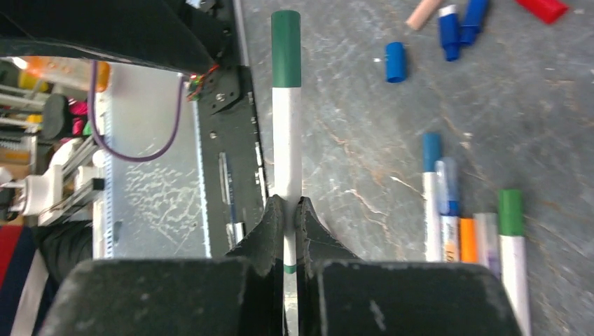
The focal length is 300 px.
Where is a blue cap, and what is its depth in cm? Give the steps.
Position in the image: (431, 138)
Opposite edges: (432, 132), (432, 171)
Size in the image = 171 - 132 = 39 px
Physical size ≈ 3.1 cm
Depth = focal length * physical size / size in the image = 300 * 3.1 / 39 = 23.8 cm
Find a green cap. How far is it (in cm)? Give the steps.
Position in the image: (510, 195)
Opposite edges: (511, 189), (511, 235)
Size in the image = 235 - 189 = 46 px
Physical size ≈ 3.0 cm
Depth = focal length * physical size / size in the image = 300 * 3.0 / 46 = 19.6 cm
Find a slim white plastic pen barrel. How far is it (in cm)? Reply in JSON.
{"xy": [514, 279], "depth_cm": 19.2}
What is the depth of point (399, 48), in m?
0.253
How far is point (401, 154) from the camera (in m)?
0.256
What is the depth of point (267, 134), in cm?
36.3
